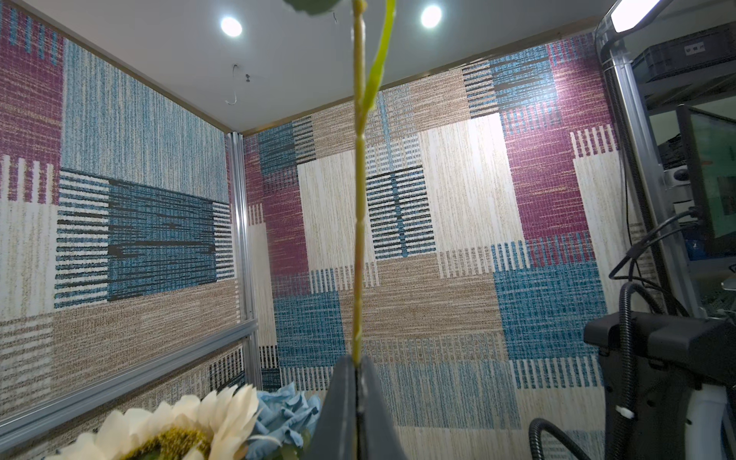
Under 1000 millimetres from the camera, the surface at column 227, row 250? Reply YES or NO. YES
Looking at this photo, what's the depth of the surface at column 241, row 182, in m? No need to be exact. 0.83 metres
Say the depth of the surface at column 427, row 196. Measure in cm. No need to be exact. 67 centimetres
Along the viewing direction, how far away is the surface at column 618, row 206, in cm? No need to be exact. 57 centimetres
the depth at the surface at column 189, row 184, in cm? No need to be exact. 66 centimetres
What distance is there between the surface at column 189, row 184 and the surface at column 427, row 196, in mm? 615 millimetres
